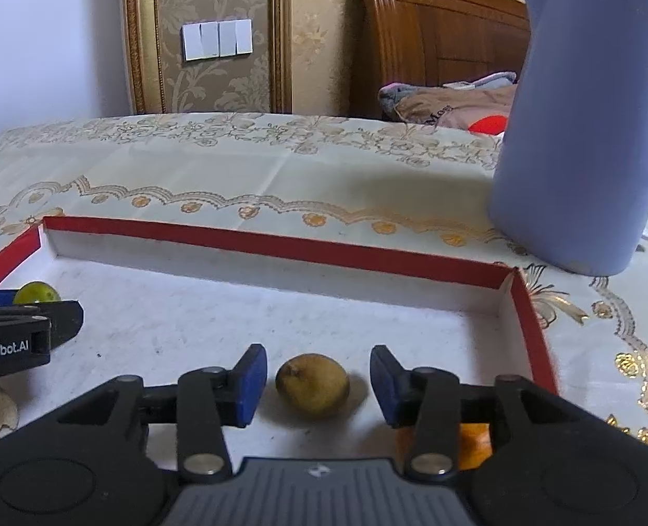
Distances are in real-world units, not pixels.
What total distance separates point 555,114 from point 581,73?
0.038 meters

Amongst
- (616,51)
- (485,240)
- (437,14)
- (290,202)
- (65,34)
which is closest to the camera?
(616,51)

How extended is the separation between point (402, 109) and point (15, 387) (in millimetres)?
1000

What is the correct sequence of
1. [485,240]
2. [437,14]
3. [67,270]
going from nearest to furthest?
[67,270], [485,240], [437,14]

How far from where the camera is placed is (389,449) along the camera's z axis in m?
0.149

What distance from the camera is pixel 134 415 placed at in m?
0.072

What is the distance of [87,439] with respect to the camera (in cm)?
5.6

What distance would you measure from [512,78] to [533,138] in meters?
1.354

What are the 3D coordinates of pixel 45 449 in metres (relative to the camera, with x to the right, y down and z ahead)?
(-0.049, 0.034, 0.050)

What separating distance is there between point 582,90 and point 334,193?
0.723ft

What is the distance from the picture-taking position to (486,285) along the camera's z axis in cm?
20.2

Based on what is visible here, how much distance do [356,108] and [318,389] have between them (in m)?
1.116

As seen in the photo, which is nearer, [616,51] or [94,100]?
[616,51]

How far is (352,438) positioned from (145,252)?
169 mm

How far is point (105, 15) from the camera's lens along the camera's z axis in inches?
26.70

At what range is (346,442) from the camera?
5.97 inches

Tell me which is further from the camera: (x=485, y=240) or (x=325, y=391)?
(x=485, y=240)

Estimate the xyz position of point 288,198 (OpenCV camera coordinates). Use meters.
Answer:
(-0.030, -0.054, 0.324)

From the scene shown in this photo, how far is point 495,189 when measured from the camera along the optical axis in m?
0.308

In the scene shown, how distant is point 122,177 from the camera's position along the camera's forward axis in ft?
1.194

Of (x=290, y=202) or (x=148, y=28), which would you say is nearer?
(x=290, y=202)

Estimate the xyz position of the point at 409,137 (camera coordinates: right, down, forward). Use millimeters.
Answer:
(109, -159, 468)

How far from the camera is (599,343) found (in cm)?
19.3
